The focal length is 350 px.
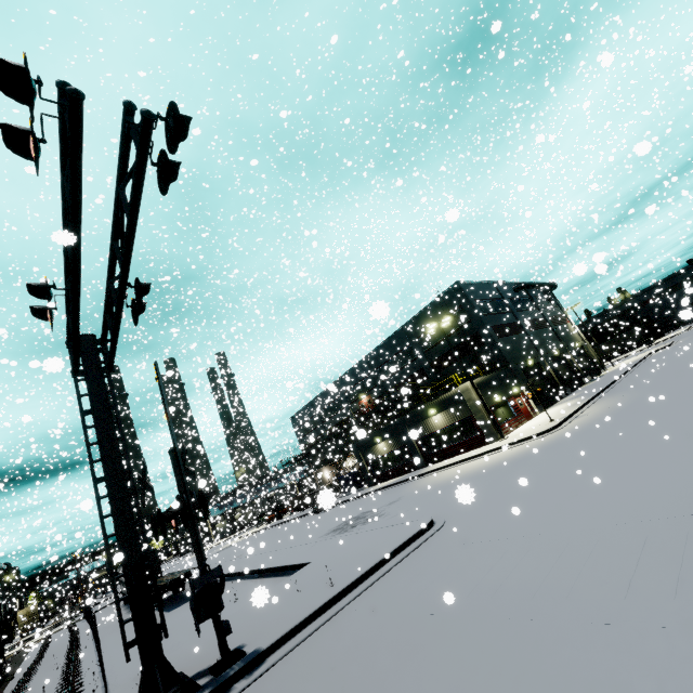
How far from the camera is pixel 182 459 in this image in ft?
30.2

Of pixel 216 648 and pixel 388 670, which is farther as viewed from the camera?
pixel 216 648

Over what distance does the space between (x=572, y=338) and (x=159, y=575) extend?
53880 mm

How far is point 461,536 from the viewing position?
1014 cm

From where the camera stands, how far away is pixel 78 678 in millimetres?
13414

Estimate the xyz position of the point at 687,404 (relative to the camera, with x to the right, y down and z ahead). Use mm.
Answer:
(12830, 2183, 13055)

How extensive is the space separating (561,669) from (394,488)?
84.4ft

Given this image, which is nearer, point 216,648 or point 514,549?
point 514,549

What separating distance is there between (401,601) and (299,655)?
2.45 meters

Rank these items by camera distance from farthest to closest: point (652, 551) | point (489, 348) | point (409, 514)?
point (489, 348) → point (409, 514) → point (652, 551)

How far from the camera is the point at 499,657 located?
187 inches

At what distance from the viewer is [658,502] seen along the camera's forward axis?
6.87m

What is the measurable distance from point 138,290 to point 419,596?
930 centimetres

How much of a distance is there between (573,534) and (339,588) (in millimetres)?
6112

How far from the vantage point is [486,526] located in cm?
998

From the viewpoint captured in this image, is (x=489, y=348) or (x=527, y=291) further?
(x=527, y=291)

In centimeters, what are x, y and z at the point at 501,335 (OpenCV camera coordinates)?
(1593, -117, 3553)

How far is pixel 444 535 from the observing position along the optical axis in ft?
36.0

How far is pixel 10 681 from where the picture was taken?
820 inches

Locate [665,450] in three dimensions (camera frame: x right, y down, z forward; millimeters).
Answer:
(8671, 2841, 9422)

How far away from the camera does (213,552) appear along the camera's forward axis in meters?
53.5

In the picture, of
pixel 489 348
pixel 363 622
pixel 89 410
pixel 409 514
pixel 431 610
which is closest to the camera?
pixel 431 610

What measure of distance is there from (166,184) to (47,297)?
144 inches
